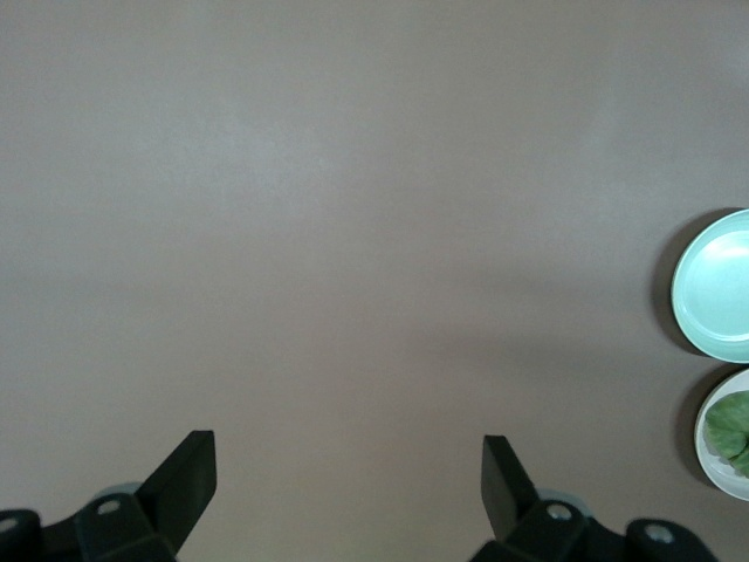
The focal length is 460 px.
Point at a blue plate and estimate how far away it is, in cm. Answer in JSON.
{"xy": [710, 278], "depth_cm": 57.8}
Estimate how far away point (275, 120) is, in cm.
56.8
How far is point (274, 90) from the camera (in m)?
0.56
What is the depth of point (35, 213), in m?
0.59
